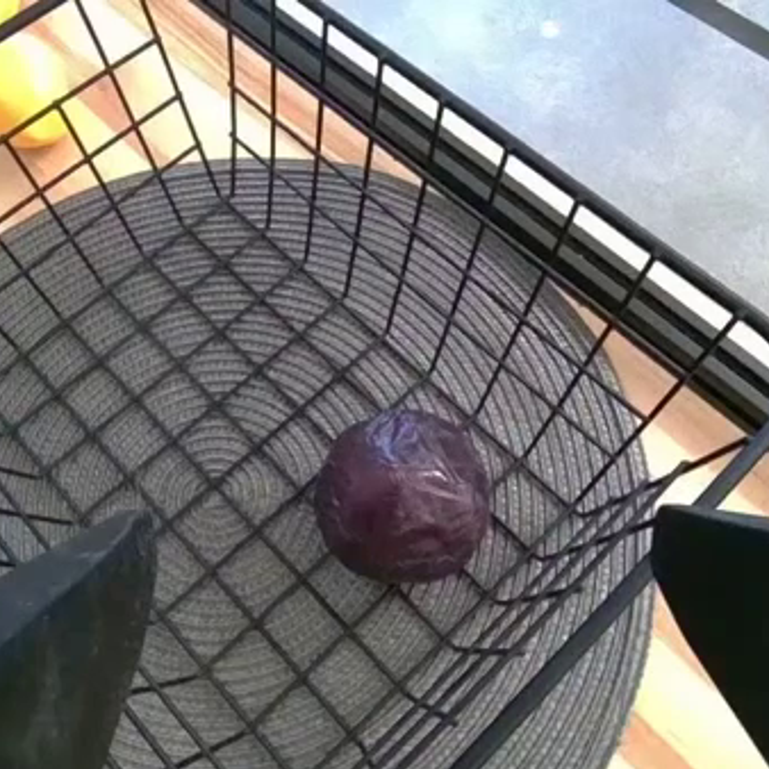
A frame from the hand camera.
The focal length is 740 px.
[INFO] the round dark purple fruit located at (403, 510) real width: 64 mm
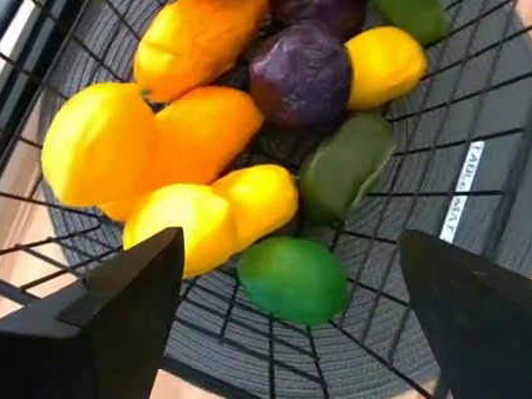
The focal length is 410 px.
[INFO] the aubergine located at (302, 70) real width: 57 mm
